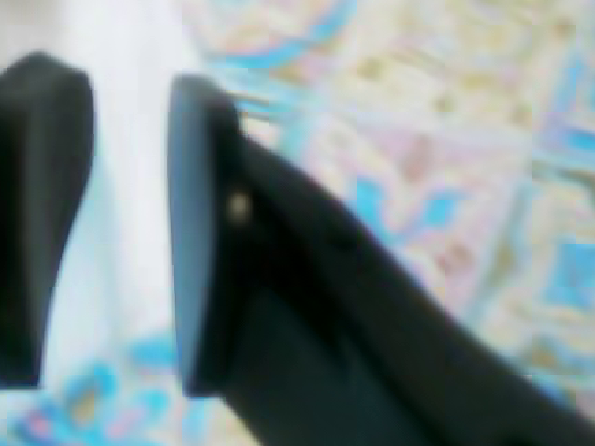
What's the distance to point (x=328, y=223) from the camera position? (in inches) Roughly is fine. Roughly 3 inches
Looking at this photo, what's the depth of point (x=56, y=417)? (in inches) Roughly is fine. Roughly 9 inches
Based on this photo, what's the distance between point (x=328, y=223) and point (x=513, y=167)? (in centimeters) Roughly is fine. Roughly 22 centimeters
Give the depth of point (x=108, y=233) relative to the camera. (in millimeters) Roughly 220 millimeters
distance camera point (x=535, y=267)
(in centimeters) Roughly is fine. Roughly 31 centimeters
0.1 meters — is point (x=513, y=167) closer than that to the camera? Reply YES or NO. NO
